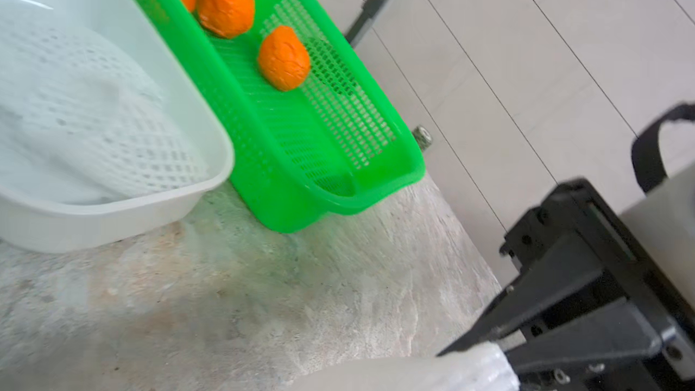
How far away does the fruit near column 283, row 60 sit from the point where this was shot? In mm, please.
~449 millimeters
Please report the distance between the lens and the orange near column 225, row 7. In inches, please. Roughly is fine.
~16 inches
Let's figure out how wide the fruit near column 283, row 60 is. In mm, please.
~61 millimeters
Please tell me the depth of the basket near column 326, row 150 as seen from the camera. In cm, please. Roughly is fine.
~50 centimeters
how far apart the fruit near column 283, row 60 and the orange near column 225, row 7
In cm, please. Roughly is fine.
~8 centimeters
